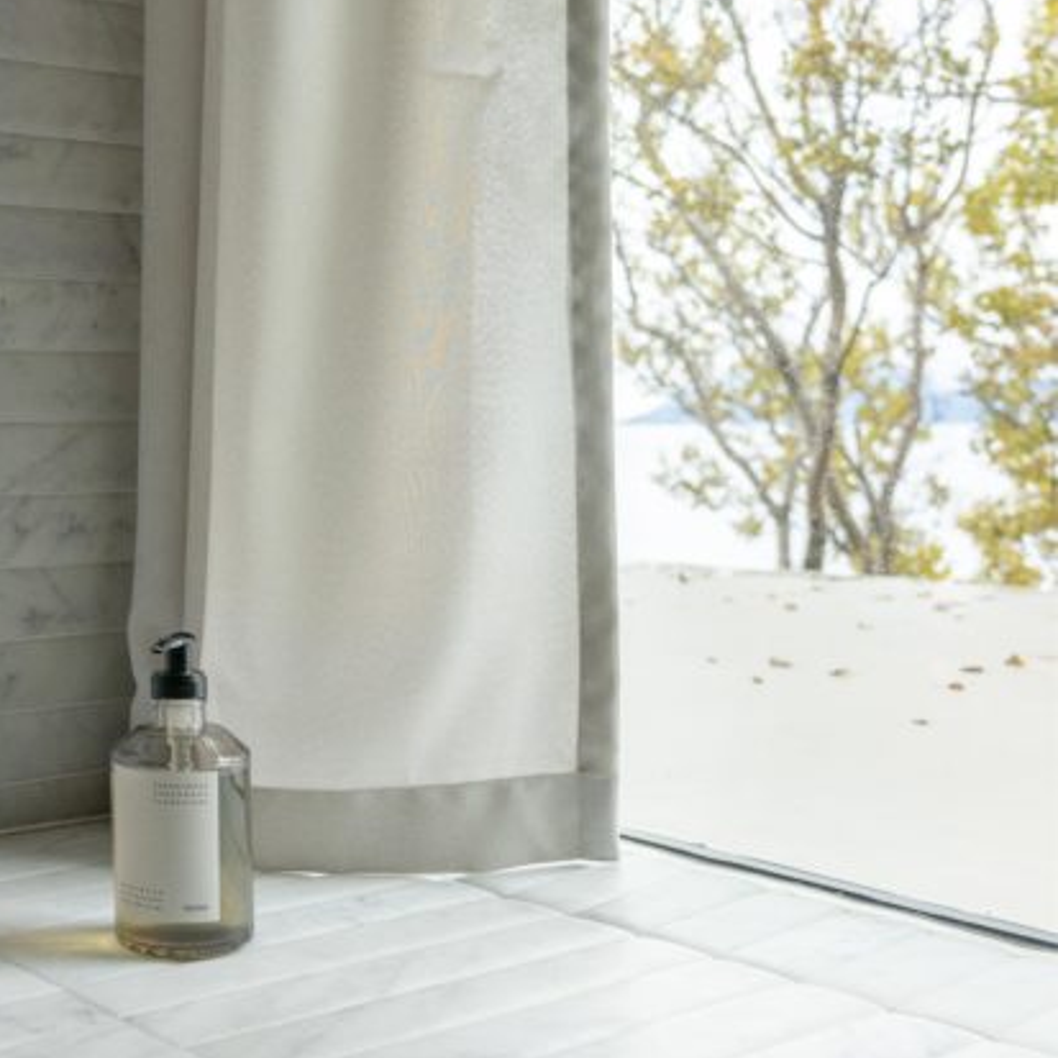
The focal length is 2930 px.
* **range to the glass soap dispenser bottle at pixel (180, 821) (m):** 1.7
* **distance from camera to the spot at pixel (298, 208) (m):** 1.9
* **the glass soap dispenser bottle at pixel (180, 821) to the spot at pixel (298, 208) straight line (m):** 0.4
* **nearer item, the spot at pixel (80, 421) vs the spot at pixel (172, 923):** spot at pixel (172, 923)
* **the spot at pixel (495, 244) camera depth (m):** 1.8
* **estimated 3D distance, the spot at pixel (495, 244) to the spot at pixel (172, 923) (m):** 0.5
